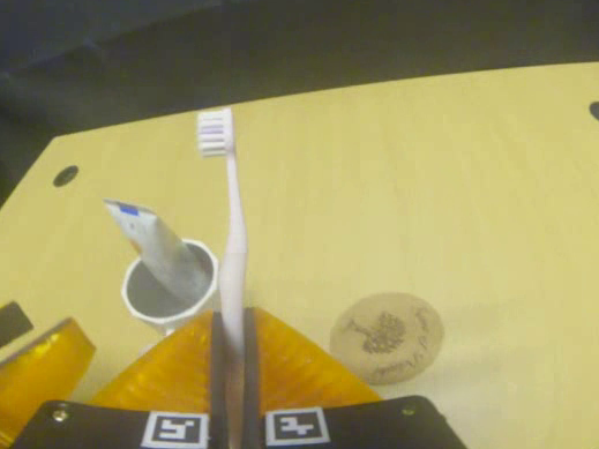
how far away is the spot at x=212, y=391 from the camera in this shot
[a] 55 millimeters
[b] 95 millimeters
b
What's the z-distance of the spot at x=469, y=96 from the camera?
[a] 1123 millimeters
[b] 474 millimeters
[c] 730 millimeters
b
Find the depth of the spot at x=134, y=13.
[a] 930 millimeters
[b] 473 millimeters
b
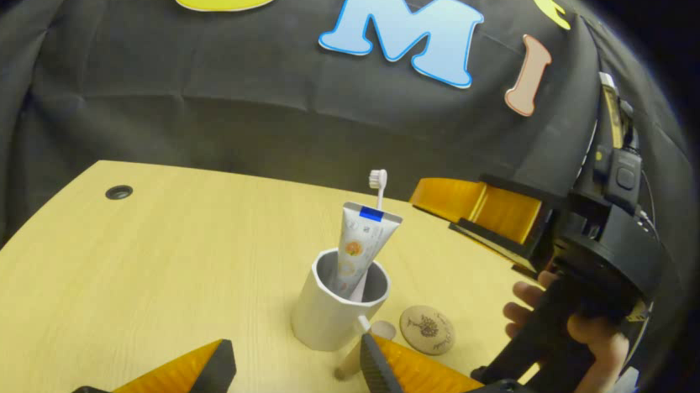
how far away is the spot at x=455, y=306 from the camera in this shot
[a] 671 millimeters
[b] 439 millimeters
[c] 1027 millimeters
b
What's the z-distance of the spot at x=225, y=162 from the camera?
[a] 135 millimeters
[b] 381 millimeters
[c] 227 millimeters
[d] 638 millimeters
d
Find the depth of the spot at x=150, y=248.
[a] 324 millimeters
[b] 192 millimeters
a
